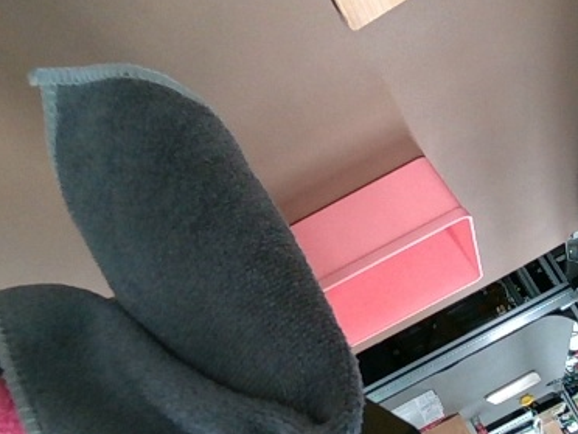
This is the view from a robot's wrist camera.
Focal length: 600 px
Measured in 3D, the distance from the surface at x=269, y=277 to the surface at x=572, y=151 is 846 mm.
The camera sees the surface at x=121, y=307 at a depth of 208 mm.
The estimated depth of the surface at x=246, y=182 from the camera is 203 mm.
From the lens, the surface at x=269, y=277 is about 183 mm away.
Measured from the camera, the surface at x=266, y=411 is 165 mm away.
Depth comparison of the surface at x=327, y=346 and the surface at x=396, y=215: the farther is the surface at x=396, y=215.
